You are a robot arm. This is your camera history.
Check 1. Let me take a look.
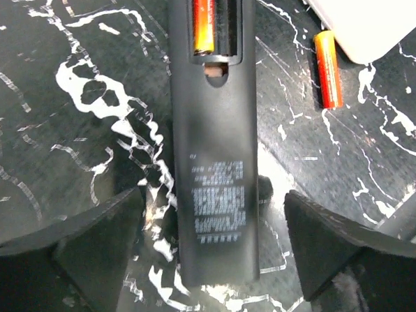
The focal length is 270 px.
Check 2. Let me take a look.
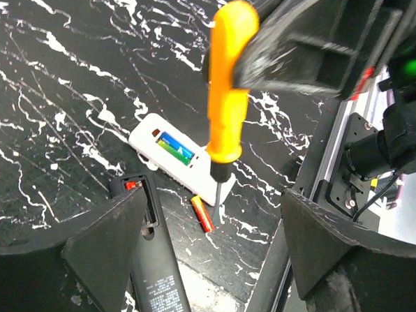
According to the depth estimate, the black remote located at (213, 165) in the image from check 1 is 15 centimetres from the camera.
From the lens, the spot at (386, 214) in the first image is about 17 centimetres away.
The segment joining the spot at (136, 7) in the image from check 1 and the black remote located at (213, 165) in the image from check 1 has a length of 10 centimetres.
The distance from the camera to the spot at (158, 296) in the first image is 16 centimetres.
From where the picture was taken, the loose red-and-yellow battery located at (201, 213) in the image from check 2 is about 31 centimetres away.
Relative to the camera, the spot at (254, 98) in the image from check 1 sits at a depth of 14 centimetres.
